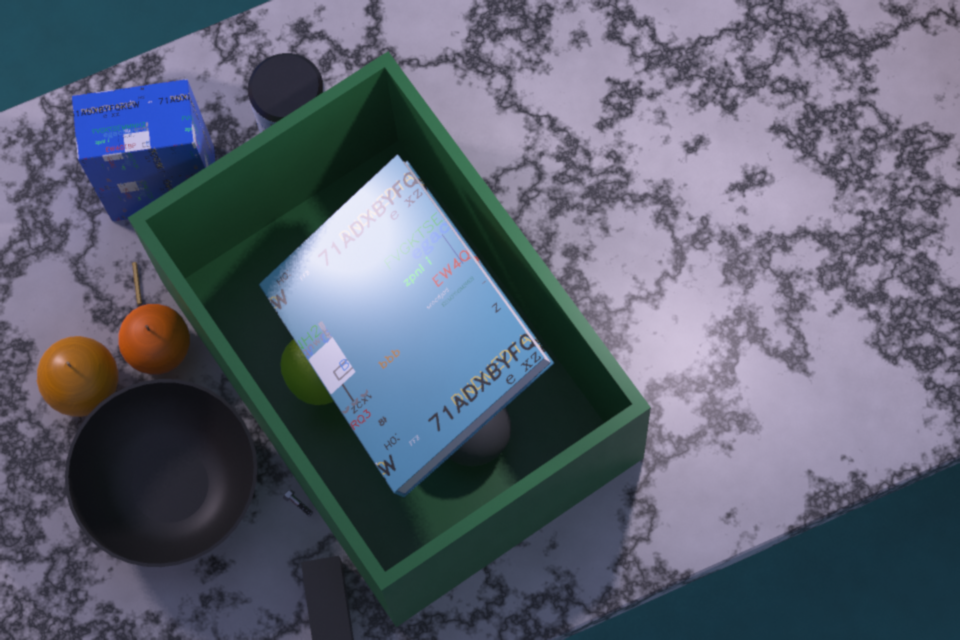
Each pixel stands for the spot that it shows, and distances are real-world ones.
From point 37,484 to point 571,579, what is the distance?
1.558ft

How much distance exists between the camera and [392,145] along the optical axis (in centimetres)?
209.9

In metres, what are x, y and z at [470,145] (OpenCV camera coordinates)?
(-0.009, -0.159, 2.100)

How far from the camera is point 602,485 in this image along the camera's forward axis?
6.551ft

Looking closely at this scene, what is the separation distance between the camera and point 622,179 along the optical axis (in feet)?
6.841

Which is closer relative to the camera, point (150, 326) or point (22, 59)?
point (150, 326)

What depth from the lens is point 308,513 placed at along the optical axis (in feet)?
6.547

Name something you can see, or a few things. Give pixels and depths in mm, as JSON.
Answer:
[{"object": "box", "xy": [140, 143], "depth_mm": 1944}, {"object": "bolt", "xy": [297, 502], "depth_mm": 1999}]

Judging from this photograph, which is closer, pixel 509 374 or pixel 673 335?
pixel 509 374

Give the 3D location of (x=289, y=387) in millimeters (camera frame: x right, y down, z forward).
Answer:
(-162, 57, 1956)

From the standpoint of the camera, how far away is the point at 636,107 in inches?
82.89

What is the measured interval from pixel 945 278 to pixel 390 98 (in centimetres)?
51.7

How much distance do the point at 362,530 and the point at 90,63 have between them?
121.2 centimetres

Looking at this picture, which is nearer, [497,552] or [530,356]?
[530,356]

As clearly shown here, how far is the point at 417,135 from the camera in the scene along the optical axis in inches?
78.58

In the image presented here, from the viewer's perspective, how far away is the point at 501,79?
211.8 centimetres

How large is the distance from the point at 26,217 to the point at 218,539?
364mm

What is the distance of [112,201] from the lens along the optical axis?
2043 millimetres
